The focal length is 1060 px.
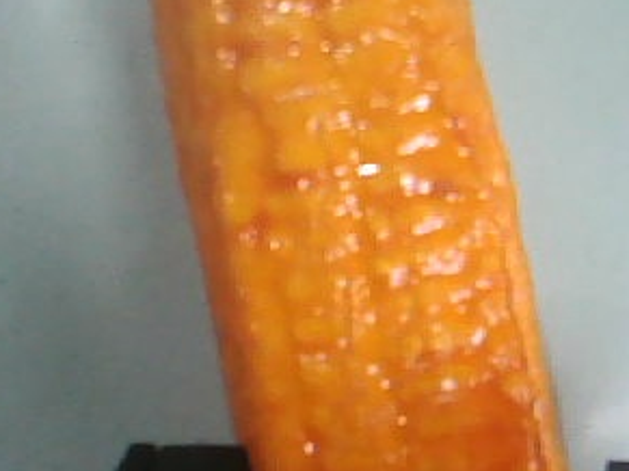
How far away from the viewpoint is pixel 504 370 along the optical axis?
0.346ft

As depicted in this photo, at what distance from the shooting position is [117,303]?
146mm

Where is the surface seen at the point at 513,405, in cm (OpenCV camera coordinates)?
(2.0, 1.7, 10.5)

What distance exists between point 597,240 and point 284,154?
0.060 meters

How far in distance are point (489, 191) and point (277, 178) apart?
0.022 meters

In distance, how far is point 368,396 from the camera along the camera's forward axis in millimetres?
103

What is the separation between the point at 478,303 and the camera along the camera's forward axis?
10.6 centimetres

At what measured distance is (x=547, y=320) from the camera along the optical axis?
0.482 ft

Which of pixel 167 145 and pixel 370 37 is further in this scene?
pixel 167 145

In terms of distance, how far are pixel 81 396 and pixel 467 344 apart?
0.063m

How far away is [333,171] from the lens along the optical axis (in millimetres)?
106

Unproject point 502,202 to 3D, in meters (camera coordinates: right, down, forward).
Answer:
(0.020, -0.004, 0.109)

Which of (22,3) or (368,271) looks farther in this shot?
(22,3)

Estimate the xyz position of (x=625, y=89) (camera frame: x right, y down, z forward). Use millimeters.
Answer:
(44, -21, 148)

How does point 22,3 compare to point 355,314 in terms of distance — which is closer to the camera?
point 355,314

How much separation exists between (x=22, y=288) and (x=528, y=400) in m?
0.073

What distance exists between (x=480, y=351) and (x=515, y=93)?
55mm

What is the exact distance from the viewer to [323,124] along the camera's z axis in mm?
107

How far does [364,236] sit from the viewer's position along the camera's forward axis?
10.6 cm

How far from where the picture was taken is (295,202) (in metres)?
0.106

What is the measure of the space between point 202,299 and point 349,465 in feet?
0.164
